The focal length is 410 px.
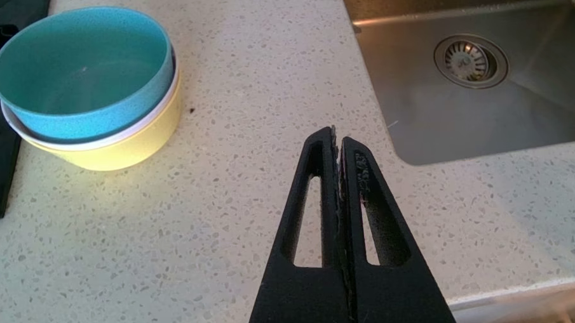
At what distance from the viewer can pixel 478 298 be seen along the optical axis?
0.26 metres

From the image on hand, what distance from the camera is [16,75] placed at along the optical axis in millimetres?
284

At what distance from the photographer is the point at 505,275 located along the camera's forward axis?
26.7 centimetres

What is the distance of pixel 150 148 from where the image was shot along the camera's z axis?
0.30 metres

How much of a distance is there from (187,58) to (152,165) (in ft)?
0.36

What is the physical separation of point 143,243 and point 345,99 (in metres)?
0.19

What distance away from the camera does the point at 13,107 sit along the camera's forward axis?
251mm

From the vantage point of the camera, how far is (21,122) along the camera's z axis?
0.880ft

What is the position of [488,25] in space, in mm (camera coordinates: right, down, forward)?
(344, -232, 695)

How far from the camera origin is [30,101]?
0.961 feet

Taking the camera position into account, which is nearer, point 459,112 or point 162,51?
point 162,51

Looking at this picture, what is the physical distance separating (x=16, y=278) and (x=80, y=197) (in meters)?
0.06

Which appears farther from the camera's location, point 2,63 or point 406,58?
point 406,58

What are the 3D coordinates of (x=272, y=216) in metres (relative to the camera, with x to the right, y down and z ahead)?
(-0.010, 0.039, 0.289)

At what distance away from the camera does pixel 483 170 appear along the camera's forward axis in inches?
12.02

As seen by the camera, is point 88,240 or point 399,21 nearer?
point 88,240

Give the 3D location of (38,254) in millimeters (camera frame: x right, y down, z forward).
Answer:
(-167, 63, 278)

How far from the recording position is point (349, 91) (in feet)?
1.14

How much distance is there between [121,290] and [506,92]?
1.933 feet

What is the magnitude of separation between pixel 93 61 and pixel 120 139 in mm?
89

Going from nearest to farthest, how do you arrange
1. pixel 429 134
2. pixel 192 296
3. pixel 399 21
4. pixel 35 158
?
1. pixel 192 296
2. pixel 35 158
3. pixel 429 134
4. pixel 399 21

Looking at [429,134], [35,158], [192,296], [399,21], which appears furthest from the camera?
[399,21]

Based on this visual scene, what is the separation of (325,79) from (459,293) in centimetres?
19.7
